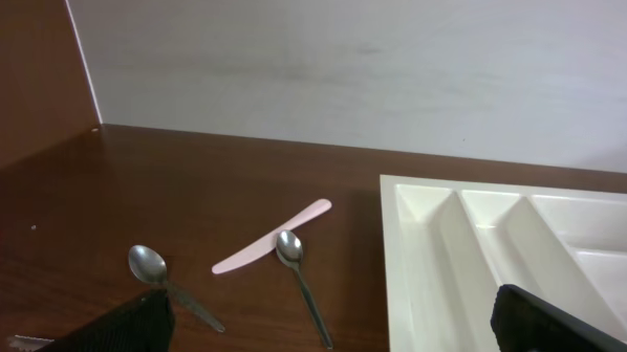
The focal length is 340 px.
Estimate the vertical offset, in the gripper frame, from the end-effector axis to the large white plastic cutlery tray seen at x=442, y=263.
down: 16.5 centimetres
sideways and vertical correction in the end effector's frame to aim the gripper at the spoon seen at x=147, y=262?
left: 17.8 centimetres, then down: 13.4 centimetres
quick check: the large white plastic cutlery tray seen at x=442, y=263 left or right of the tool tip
right
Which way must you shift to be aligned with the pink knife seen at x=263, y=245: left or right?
left
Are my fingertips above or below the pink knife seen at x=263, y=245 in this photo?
below
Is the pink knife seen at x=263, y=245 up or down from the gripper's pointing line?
down
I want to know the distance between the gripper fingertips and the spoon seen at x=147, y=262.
around 28.9 centimetres
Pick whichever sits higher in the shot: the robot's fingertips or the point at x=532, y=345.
the robot's fingertips
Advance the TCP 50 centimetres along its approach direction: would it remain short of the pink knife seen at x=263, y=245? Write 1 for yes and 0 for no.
0
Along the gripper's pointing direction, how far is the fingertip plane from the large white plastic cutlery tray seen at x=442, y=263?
around 22.2 centimetres
